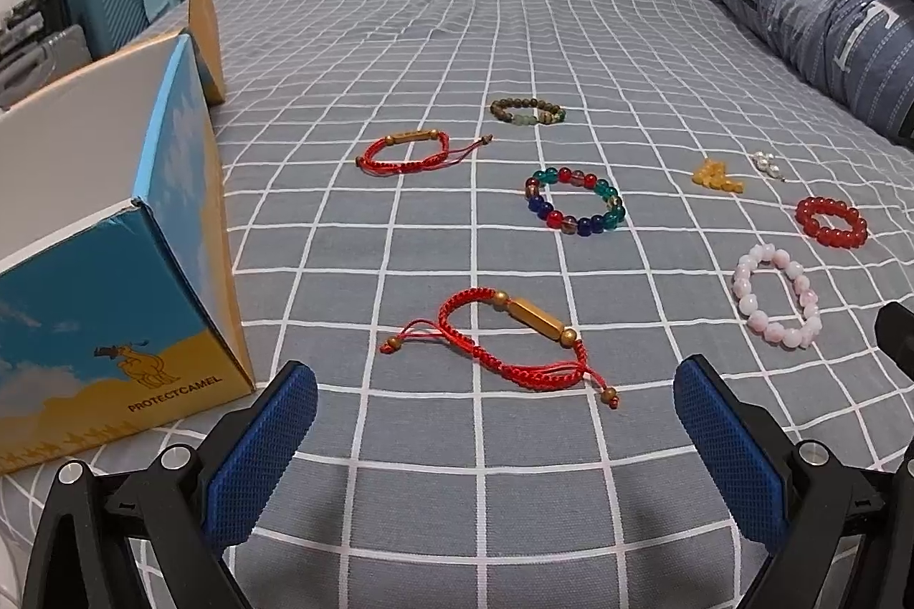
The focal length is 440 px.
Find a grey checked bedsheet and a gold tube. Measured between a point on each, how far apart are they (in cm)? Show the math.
Grey checked bedsheet: at (460, 539), depth ≈ 13.2 cm
Gold tube: at (520, 309), depth ≈ 21.3 cm
Gap across the image ≈ 7.8 cm
Depth gap = 21.3 − 13.2 = 8.1 cm
Straight-line distance = √(gap across the image² + depth gap²) = √(7.8² + 8.1²) = 11.2 cm
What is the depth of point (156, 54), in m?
0.228
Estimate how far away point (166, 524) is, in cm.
4.3
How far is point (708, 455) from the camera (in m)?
0.085
